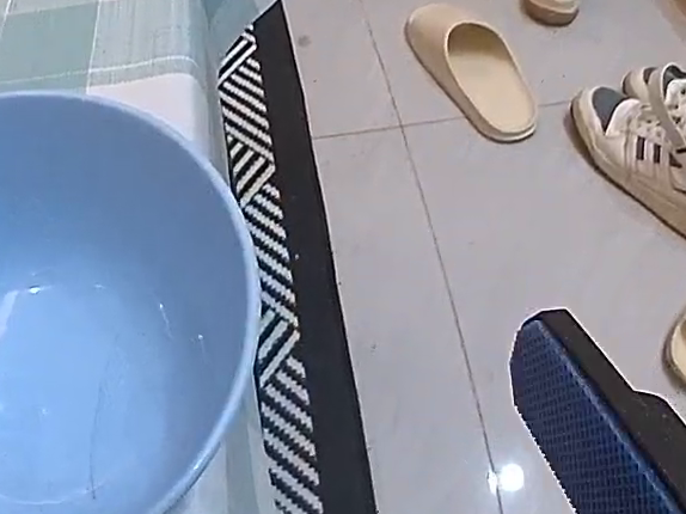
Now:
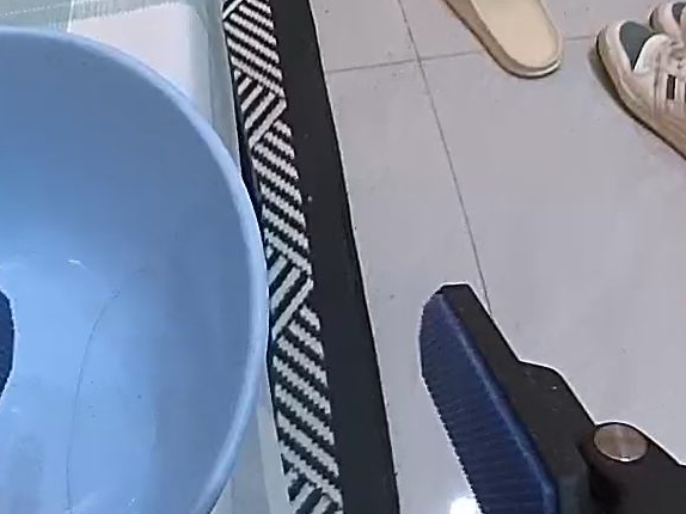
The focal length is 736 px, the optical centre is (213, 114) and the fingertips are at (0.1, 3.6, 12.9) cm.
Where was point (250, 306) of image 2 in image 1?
[246, 333]
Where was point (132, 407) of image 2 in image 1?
[146, 406]
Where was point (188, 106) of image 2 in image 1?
[202, 159]
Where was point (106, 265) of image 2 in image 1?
[127, 286]
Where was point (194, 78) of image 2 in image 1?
[197, 140]
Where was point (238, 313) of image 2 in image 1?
[236, 337]
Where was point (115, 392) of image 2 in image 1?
[133, 390]
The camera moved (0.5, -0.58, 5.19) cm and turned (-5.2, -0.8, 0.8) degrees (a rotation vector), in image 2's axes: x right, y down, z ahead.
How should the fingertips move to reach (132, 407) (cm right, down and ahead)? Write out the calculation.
Same point in image 1: (146, 406)
Lens distortion: large, but it mostly cancels out here
Corrected for the turn = (146, 406) rotated by (5.2, 0.8, -0.8) degrees = (162, 332)
Shift in y = 332 - 407 = -75 px
Pixels from centre = 332 - 114 = 218 px
Depth = (focal length * move down - pixels from centre * move ahead) / shift = (736 * (-0.58) - 218 * 5.19) / (-75) = (-426.88 - 1131.42) / (-75) = -1558.3 / (-75) = 20.8 cm
Right of the camera ≈ -2.5 cm
Down from the camera ≈ 8.8 cm
Offset = (right, down, depth) - fingertips = (-2.5, 8.8, 20.8) - (0.1, 3.6, 12.9) = (-2.6, 5.2, 7.9) cm
If I closed now, would that point be between the fingertips? no
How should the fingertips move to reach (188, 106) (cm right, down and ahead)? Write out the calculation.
Same point in image 1: (202, 159)
Lens distortion: too large to triangulate
Depth by eye ≈ 18.2 cm
Right of the camera = (x - centre x) * depth / focal length = (188 - 213) * 18.2 / 736 = -0.6 cm
Down from the camera = (y - centre y) * depth / focal length = (106 - 114) * 18.2 / 736 = -0.2 cm
Offset = (right, down, depth) - fingertips = (-0.6, -0.2, 18.2) - (0.1, 3.6, 12.9) = (-0.7, -3.8, 5.3) cm
If I closed now, would that point be between the fingertips? no
